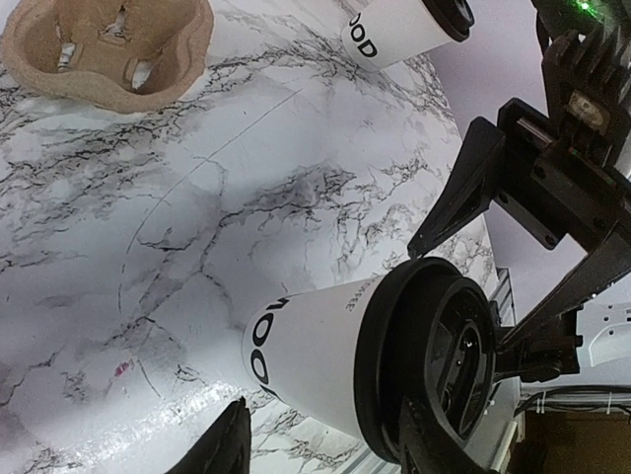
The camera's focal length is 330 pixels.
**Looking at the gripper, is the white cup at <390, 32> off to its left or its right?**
Right

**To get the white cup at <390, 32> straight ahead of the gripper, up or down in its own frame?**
Up

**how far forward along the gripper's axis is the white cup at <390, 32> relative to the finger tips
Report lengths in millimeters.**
Roughly 264 mm

